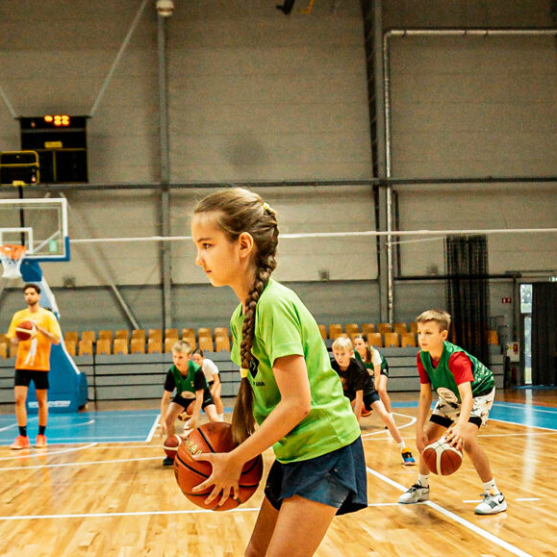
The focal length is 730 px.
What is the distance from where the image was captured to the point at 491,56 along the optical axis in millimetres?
17704

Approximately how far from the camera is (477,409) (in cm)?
488

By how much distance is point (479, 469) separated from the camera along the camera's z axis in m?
4.85

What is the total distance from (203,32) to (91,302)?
682 cm

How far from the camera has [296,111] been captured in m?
17.2

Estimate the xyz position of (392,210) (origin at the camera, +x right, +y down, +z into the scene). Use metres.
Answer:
(2.66, -1.60, 17.08)

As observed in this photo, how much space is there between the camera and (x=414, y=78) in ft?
57.3

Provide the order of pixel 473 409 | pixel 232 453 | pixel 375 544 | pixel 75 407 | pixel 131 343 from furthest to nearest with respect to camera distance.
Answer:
pixel 131 343 > pixel 75 407 > pixel 473 409 > pixel 375 544 > pixel 232 453

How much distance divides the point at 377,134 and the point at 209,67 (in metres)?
4.22

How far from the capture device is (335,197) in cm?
1717

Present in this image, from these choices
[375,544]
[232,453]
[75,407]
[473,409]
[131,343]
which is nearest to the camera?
[232,453]

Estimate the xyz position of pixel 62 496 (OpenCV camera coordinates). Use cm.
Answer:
(-169, 170, 568)

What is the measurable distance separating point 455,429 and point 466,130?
14320 millimetres

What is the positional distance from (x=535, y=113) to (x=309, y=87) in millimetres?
5539

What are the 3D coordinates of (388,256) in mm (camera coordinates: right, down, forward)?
(2578, -520, 17105)

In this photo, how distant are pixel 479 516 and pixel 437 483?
4.06 feet

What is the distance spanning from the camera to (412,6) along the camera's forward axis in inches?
695

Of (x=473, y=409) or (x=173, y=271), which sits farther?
(x=173, y=271)

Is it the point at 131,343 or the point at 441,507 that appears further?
the point at 131,343

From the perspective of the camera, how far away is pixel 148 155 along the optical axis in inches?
665

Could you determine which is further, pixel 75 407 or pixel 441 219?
pixel 441 219

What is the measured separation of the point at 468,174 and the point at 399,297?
3.38 metres

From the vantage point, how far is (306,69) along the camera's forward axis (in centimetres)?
1721
